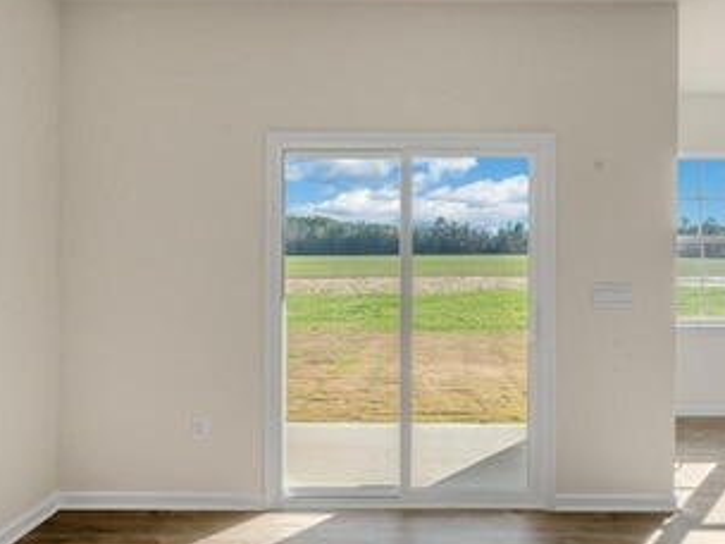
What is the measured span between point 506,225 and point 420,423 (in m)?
1.20

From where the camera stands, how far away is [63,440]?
170 inches

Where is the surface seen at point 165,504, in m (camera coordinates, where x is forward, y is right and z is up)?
(4.28, -1.06, -1.26)

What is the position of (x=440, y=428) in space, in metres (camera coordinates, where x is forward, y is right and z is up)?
(4.30, 0.44, -0.87)

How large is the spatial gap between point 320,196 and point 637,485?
7.65ft

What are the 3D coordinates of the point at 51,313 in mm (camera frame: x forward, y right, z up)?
(4217, -1649, -219)

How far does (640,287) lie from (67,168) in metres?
3.17

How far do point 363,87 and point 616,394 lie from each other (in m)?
2.16

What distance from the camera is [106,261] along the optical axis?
14.0 feet

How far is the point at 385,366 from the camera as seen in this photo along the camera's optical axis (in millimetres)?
4315

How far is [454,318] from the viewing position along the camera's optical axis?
4.27m

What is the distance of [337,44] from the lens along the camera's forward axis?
4192mm

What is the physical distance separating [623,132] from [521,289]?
40.1 inches

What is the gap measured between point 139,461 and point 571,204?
8.97ft

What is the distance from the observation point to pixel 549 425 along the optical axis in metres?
4.15

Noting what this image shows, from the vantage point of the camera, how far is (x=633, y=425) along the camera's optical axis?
4.11 meters

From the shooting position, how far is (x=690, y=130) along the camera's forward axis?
21.5 ft

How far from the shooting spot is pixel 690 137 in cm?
655
